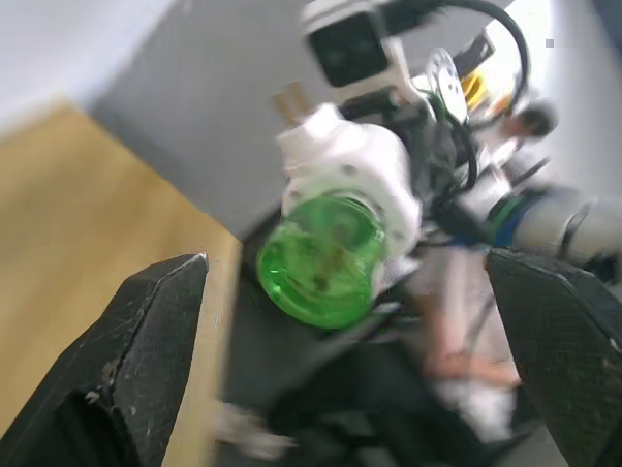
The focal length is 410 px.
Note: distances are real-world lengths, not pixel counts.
Calculate the distance from the spot at pixel x=170, y=413 to the spot at pixel x=292, y=250. No need to be exact. Tell me briefly.
Approximately 0.08 m.
Which is the closer of the two, the spot at pixel x=315, y=8 or the spot at pixel x=170, y=413? Tell me briefly.
That would be the spot at pixel x=170, y=413.
quick check: the spot at pixel x=372, y=12 or the spot at pixel x=584, y=254 closer to cam? Tell me briefly.
The spot at pixel x=372, y=12 is closer.
Seen from the camera, which is farther off, the spot at pixel x=378, y=109 or the spot at pixel x=142, y=370? Tell me briefly.
The spot at pixel x=378, y=109.
